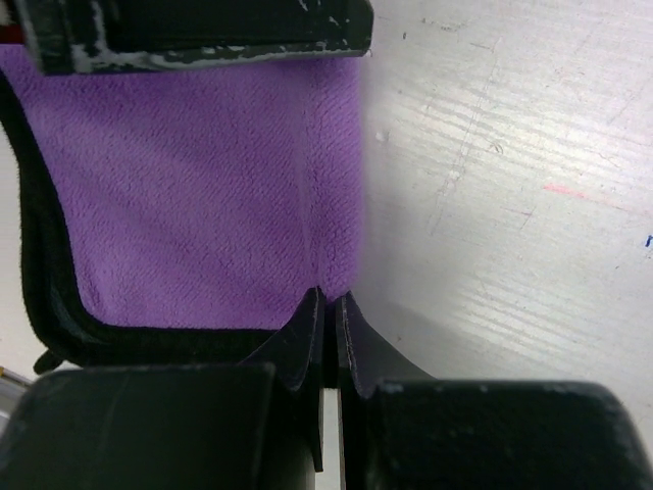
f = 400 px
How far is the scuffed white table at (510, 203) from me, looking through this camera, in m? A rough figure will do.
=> ~0.15m.
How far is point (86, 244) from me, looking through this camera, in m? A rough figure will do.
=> ~0.18m.
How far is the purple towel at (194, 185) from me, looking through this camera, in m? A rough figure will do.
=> ~0.16m.
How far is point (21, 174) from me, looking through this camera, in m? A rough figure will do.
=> ~0.17m.
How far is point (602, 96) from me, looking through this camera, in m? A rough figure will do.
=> ~0.13m.
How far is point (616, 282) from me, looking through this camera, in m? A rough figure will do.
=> ~0.14m.
